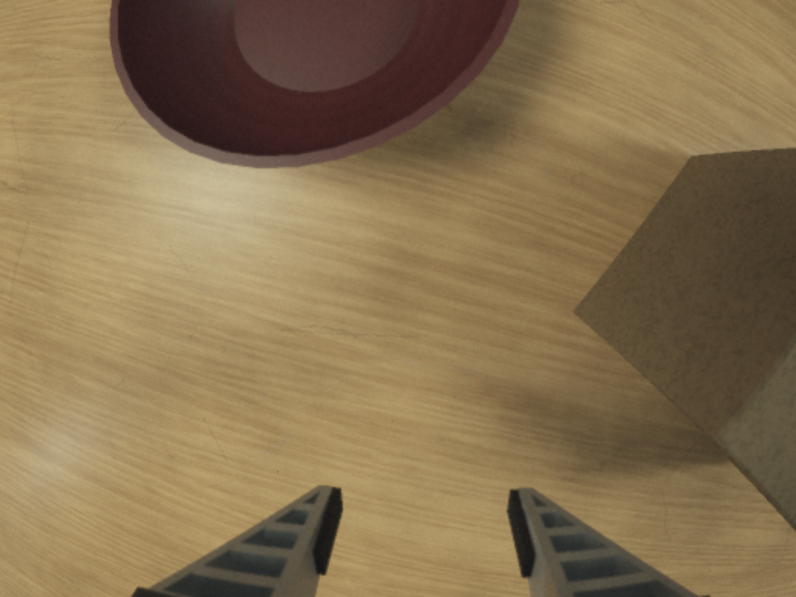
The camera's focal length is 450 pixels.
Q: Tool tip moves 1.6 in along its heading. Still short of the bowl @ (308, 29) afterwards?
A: Yes
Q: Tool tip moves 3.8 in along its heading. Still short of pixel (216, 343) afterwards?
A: No
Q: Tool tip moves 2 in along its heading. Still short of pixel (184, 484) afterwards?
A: Yes
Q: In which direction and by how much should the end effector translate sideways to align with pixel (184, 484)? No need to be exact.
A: Left: 0.11 m
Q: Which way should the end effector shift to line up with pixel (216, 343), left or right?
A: Left
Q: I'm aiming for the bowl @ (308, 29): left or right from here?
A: Left
